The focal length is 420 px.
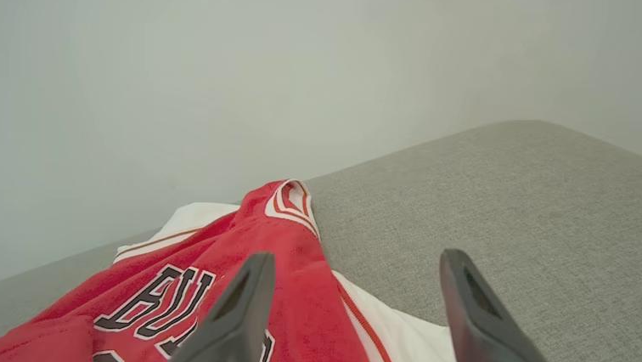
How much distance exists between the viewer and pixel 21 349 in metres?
0.26

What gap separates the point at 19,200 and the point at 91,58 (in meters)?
0.23

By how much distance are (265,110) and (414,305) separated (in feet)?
1.45

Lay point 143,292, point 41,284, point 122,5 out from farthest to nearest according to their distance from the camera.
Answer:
point 122,5 > point 41,284 > point 143,292

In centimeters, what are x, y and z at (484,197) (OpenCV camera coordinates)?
(13.3, 1.2, 32.7)

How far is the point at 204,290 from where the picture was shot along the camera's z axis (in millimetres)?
290

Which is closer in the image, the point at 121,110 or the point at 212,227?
the point at 212,227

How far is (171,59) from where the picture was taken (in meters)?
0.59

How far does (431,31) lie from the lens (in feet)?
1.99

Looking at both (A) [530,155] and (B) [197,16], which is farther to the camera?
(B) [197,16]

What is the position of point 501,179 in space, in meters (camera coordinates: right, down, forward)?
(0.156, -0.002, 0.348)

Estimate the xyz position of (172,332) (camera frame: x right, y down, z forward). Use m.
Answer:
(-0.095, 0.097, 0.267)

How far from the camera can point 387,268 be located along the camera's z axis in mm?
274

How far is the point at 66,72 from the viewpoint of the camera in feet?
1.92

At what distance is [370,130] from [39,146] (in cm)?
45.3

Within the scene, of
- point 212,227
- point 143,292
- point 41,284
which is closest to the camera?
point 143,292

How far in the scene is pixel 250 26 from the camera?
0.59m

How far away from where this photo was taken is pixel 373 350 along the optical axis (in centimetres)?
18.5

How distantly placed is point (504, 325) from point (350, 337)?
0.12 m

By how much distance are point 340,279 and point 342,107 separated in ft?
1.40

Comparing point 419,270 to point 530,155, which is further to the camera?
point 530,155

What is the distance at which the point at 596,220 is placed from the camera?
26.3 cm

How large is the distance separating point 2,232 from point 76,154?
0.17 metres
